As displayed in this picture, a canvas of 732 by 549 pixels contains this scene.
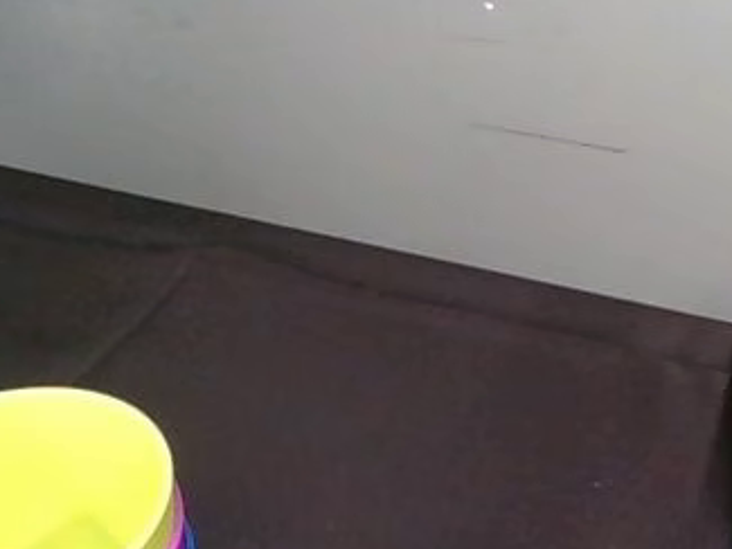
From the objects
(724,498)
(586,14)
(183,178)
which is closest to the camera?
(724,498)

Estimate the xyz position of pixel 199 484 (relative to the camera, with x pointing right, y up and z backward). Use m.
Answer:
(-0.057, -0.074, -0.316)

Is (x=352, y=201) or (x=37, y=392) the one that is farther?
(x=352, y=201)

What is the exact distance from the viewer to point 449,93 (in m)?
0.68

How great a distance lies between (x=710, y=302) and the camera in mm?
663

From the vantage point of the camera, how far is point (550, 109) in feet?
2.12

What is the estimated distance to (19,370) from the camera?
0.38 meters

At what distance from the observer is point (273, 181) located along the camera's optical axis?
800mm

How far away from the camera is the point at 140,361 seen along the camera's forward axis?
376mm

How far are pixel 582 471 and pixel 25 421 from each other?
0.19 metres

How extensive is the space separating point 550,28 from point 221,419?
0.40m

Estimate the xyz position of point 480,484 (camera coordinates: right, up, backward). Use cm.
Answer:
(4.0, -7.4, -30.8)

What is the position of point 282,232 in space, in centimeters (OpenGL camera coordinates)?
(-4.0, 2.0, -45.5)

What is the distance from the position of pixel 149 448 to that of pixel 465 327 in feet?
0.73

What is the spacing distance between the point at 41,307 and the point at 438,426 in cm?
18.8

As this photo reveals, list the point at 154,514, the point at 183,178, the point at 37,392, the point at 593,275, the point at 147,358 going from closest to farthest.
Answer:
the point at 154,514 → the point at 37,392 → the point at 147,358 → the point at 593,275 → the point at 183,178

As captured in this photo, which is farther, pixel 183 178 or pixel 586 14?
pixel 183 178

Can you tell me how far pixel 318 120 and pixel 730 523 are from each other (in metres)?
0.53

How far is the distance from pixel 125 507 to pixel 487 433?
0.16m

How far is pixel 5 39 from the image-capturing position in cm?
85.5

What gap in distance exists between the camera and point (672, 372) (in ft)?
1.16

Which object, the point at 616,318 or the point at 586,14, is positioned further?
the point at 586,14

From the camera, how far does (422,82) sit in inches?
26.89
